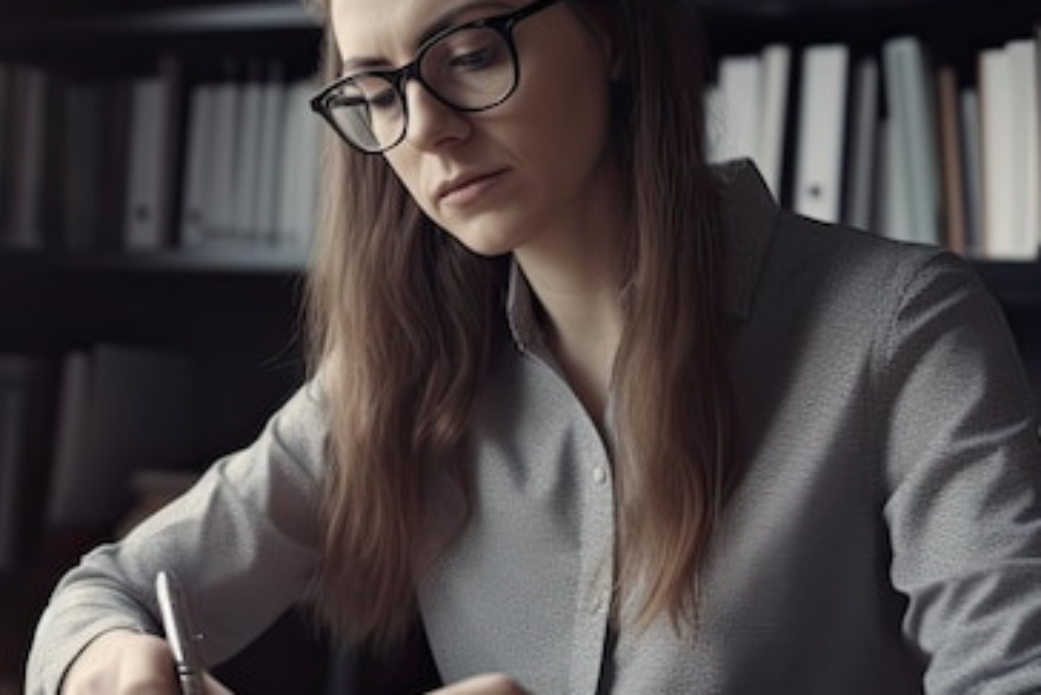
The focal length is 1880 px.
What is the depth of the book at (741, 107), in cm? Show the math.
Opposite edges: (739, 55), (734, 158)
Physical size ~ 13.7 cm
Size in the image = sqrt((739 - 734)**2 + (158 - 55)**2) = 103 px
Distance = focal length * physical size / size in the image = 1880 * 13.7 / 103 = 250.1 cm
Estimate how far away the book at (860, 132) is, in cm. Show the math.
Opposite edges: (866, 56), (860, 229)
Physical size ~ 22.3 cm
Size in the image = sqrt((866 - 860)**2 + (229 - 56)**2) = 173 px
Distance = focal length * physical size / size in the image = 1880 * 22.3 / 173 = 242.3 cm
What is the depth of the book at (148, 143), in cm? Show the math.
Opposite edges: (164, 57), (152, 252)
Physical size ~ 29.8 cm
Size in the image = sqrt((164 - 152)**2 + (252 - 57)**2) = 195 px
Distance = focal length * physical size / size in the image = 1880 * 29.8 / 195 = 287.3 cm
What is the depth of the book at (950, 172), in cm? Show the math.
Opposite edges: (945, 66), (956, 253)
Physical size ~ 23.5 cm
Size in the image = sqrt((956 - 945)**2 + (253 - 66)**2) = 187 px
Distance = focal length * physical size / size in the image = 1880 * 23.5 / 187 = 236.3 cm
